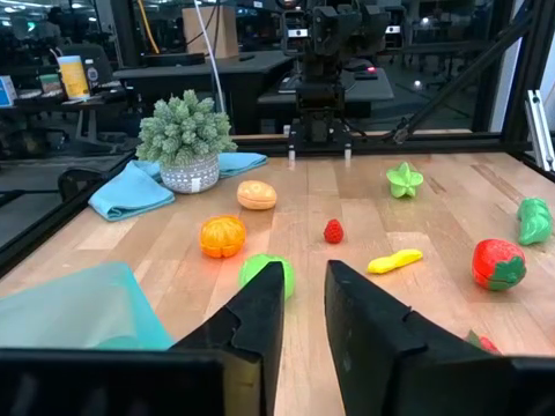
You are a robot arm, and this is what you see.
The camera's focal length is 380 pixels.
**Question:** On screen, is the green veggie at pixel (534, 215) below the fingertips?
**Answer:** no

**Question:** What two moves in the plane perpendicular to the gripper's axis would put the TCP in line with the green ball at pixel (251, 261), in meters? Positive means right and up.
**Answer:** (-0.027, -0.103)

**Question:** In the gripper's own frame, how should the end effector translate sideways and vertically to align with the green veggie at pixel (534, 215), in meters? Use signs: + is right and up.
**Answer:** (0.284, -0.089)

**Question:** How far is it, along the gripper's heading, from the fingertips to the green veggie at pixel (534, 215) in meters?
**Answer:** 0.291

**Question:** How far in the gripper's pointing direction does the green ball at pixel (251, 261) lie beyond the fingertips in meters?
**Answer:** 0.207

